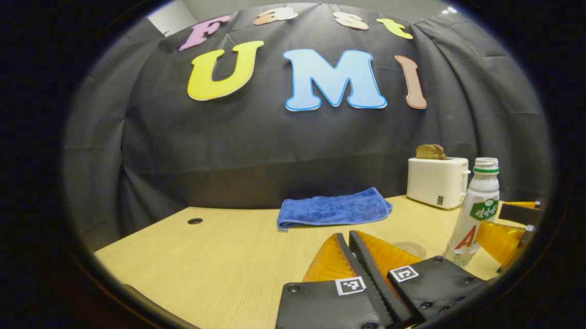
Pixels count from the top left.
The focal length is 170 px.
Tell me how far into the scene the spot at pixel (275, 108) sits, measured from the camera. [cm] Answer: Around 55.1 cm
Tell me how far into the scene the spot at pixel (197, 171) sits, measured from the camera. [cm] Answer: Around 57.6 cm
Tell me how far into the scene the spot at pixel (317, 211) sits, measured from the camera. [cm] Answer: Around 46.5 cm
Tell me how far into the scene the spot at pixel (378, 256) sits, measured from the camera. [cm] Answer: Around 8.1 cm
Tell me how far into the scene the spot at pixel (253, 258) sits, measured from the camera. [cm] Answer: Around 28.5 cm
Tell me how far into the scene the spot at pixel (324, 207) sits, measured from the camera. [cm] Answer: Around 49.6 cm
